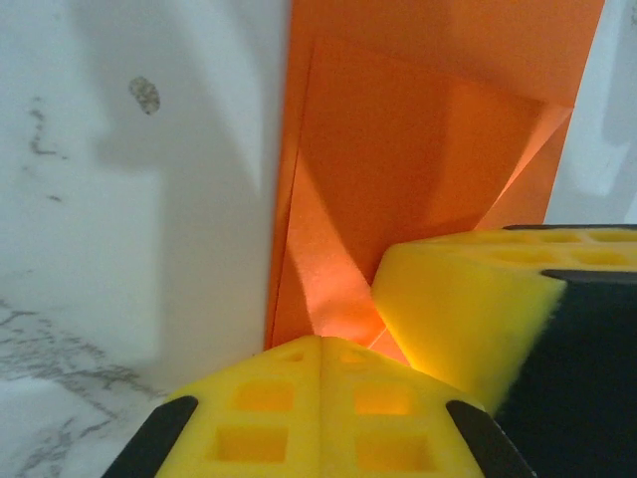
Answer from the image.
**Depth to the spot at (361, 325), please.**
3.8 inches

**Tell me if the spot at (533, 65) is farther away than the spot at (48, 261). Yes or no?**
Yes

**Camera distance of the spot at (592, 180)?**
5.4 inches

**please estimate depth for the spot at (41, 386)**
2.5 inches

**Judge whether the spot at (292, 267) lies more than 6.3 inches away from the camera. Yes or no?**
No

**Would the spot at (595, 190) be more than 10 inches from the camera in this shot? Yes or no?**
No

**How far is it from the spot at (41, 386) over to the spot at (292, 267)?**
1.9 inches

